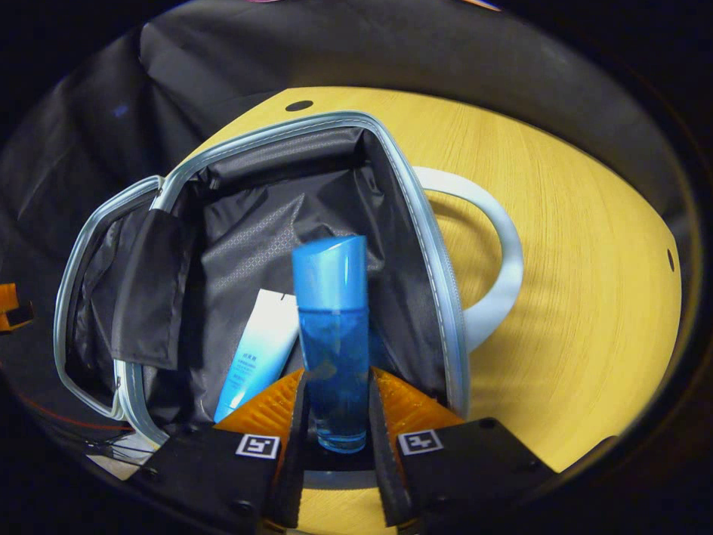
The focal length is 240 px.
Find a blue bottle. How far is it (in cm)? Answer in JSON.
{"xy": [331, 331], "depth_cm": 10.5}
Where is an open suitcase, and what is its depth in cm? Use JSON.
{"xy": [427, 218], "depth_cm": 12.9}
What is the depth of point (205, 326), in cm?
20.8
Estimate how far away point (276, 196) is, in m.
0.248
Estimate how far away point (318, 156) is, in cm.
22.8
